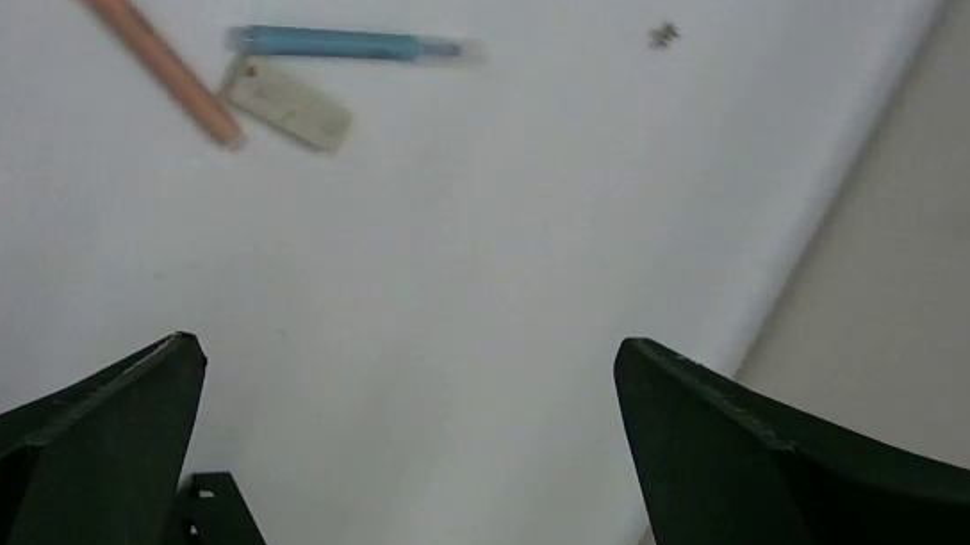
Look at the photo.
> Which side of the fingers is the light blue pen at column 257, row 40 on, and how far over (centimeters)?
6.0 centimetres left.
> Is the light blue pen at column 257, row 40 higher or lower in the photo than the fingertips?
Higher.
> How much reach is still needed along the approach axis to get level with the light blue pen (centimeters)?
16.7 centimetres.
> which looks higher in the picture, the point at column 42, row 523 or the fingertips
The fingertips.
